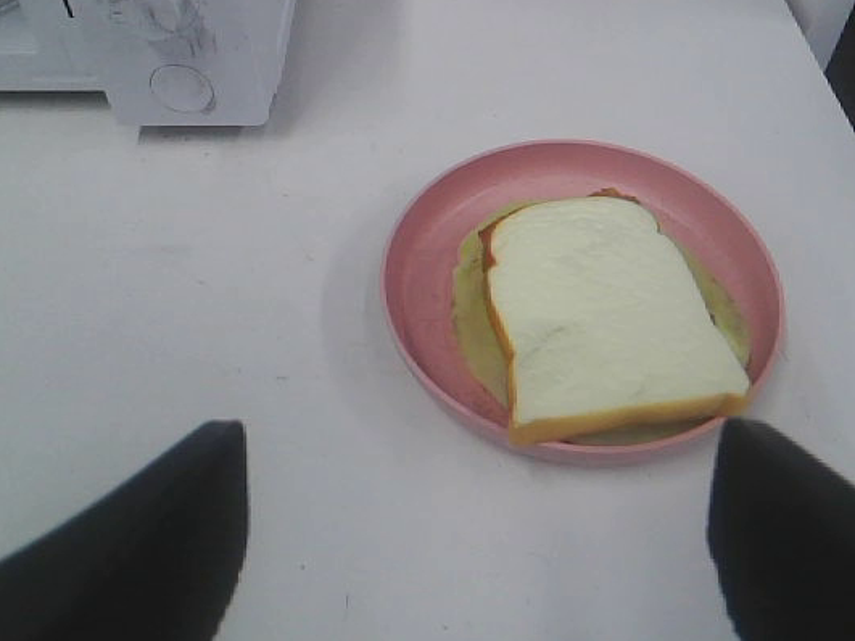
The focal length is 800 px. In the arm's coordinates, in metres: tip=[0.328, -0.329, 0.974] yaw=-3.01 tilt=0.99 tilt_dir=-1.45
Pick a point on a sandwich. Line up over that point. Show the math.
Sandwich: at (612, 314)
Where the gripper would land: below the image
Error right in the image: about 0.072 m
Error up in the image: about 0.159 m
Image right, in the arm's axes = (cos(yaw), sin(yaw)) = (cos(-3.01), sin(-3.01)) = (-0.991, -0.131)
Image up, in the arm's axes = (-sin(yaw), cos(yaw)) = (0.131, -0.991)
Move = error right * image right + error up * image up = 0.072 * (-0.991, -0.131) + 0.159 * (0.131, -0.991) = (-0.051, -0.167) m
New position = tip + move = (0.328, -0.329) + (-0.051, -0.167) = (0.277, -0.496) m
Distance to move = sqrt((-0.051)^2 + (-0.167)^2) = 0.175 m
Lined up to begin with (within 0.02 m)? 0.175 >= 0.02, so no
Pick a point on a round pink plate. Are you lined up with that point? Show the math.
Round pink plate: at (427, 235)
Where the gripper would land: below the image
Error right in the image: about -0.018 m
Error up in the image: about 0.240 m
Image right, in the arm's axes = (cos(yaw), sin(yaw)) = (cos(-3.01), sin(-3.01)) = (-0.991, -0.131)
Image up, in the arm's axes = (-sin(yaw), cos(yaw)) = (0.131, -0.991)
Move = error right * image right + error up * image up = -0.018 * (-0.991, -0.131) + 0.240 * (0.131, -0.991) = (0.049, -0.235) m
New position = tip + move = (0.328, -0.329) + (0.049, -0.235) = (0.377, -0.564) m
Distance to move = sqrt(0.049^2 + (-0.235)^2) = 0.240 m
Lined up (within 0.02 m)? 0.240 >= 0.02, so no
